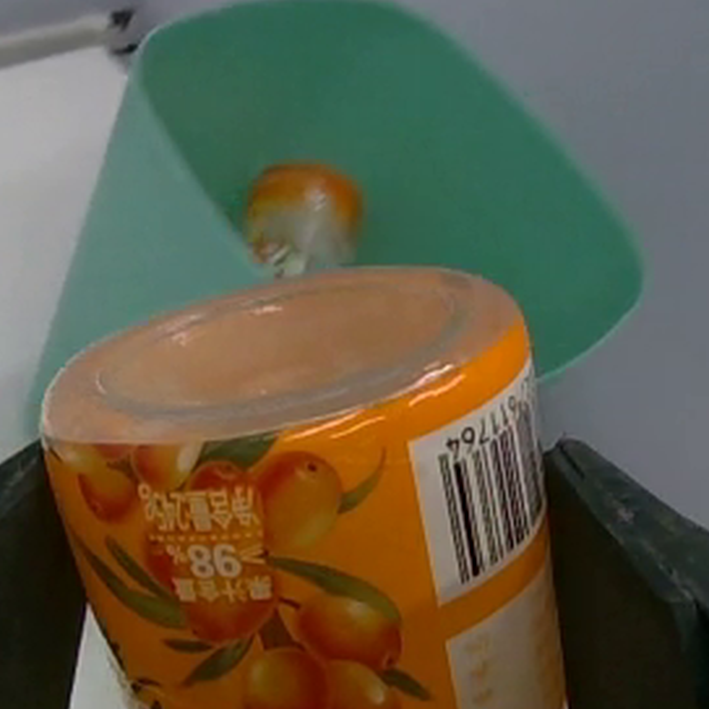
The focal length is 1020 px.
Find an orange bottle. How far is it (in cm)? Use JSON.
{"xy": [295, 467], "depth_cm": 10.5}
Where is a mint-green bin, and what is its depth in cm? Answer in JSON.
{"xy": [353, 84], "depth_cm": 51.6}
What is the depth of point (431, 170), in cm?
53.1
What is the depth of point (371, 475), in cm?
10.7
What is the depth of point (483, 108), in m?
0.505
